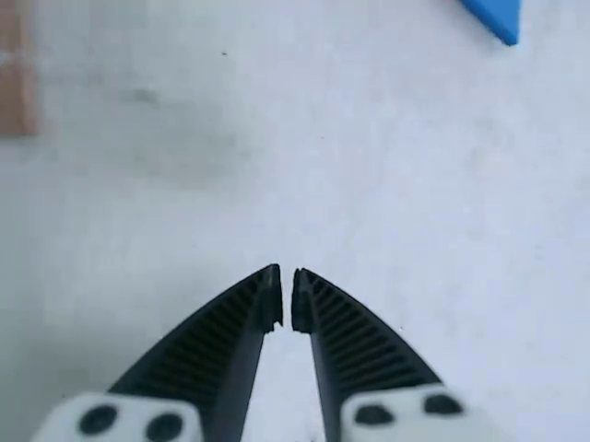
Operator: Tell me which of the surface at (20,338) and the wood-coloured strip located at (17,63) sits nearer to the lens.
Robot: The wood-coloured strip located at (17,63)
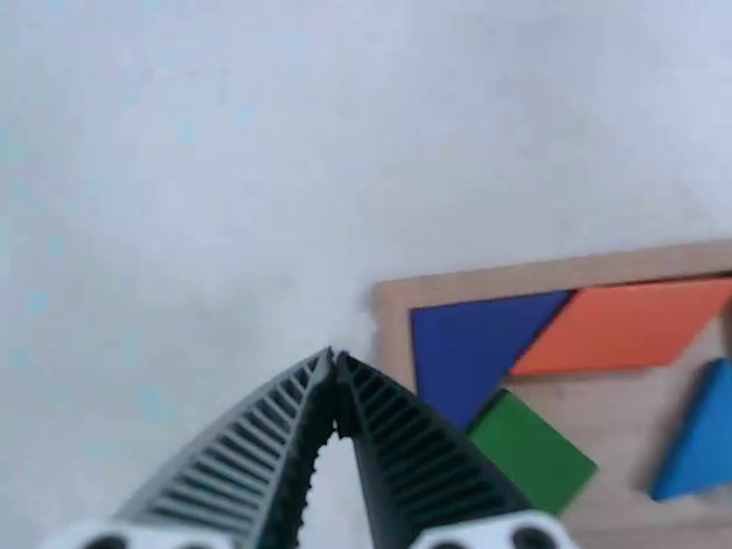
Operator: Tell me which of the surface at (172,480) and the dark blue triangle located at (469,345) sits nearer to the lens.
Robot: The surface at (172,480)
